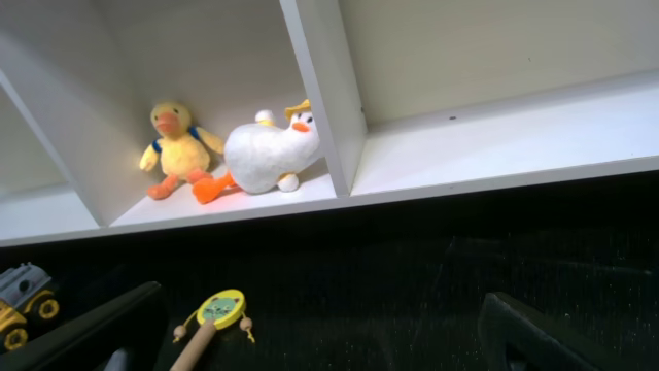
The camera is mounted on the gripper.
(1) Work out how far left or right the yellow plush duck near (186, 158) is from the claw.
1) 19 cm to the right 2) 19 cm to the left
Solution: 2) 19 cm to the left
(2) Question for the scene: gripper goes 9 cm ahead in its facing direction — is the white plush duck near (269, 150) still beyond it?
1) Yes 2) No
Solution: 1) Yes
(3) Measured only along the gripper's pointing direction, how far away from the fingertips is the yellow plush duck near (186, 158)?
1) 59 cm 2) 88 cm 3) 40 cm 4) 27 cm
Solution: 4) 27 cm
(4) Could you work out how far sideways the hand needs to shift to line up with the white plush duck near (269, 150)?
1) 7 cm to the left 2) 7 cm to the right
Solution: 1) 7 cm to the left
